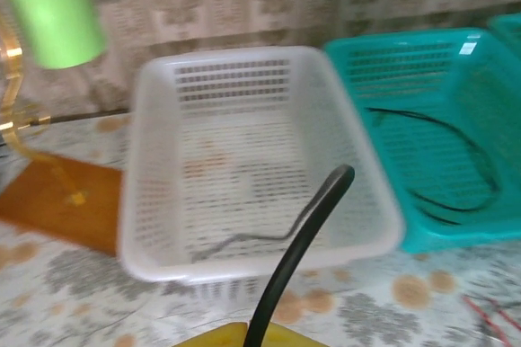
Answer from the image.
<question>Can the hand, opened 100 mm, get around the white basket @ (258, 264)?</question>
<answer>no</answer>
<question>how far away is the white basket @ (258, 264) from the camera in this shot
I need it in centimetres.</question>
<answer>31</answer>
